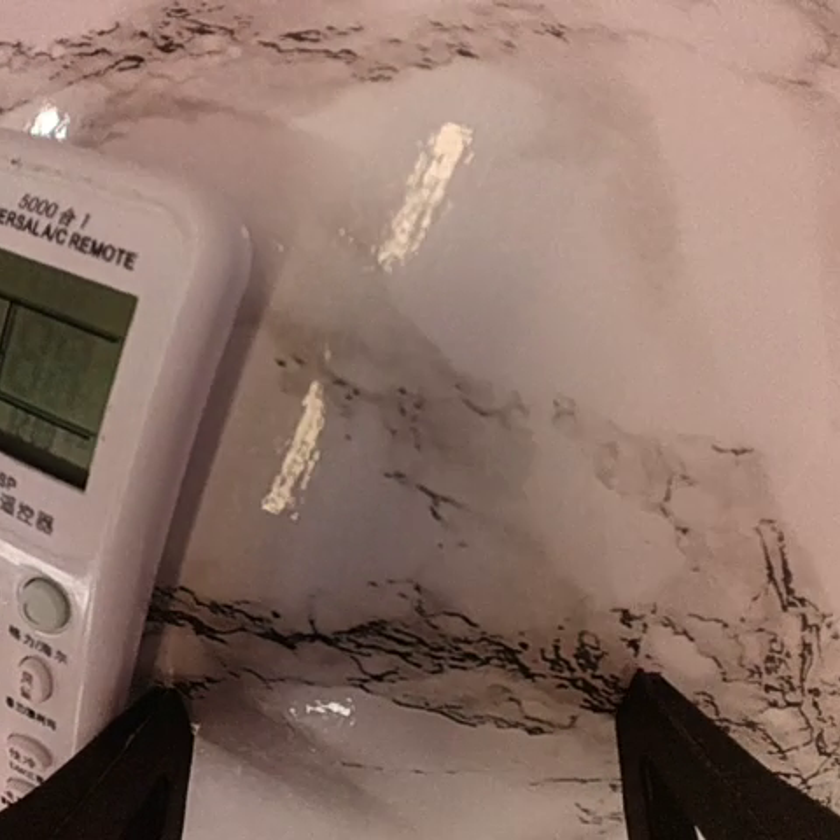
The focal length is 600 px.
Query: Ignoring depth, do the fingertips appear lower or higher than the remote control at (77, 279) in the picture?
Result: In the picture, the fingertips appear lower than the remote control at (77, 279).
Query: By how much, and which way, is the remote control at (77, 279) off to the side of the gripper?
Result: I'd say 4.0 cm to the left.
